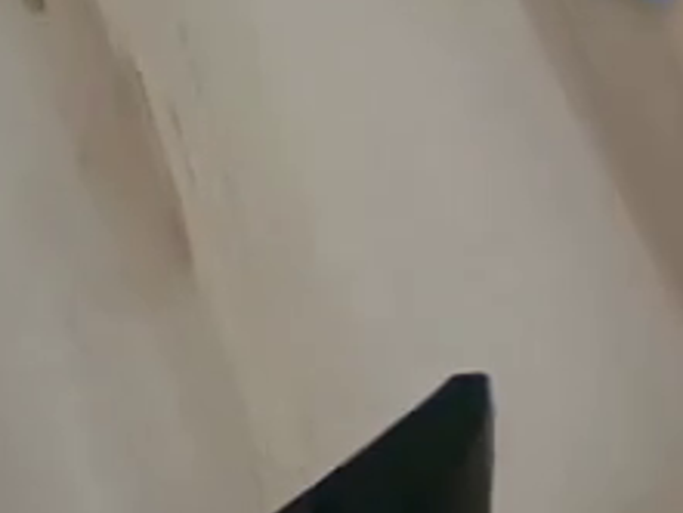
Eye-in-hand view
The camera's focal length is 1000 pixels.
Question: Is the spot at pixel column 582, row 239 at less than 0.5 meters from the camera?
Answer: Yes.

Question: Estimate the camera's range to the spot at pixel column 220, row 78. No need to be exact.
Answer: I'd estimate 0.29 meters.

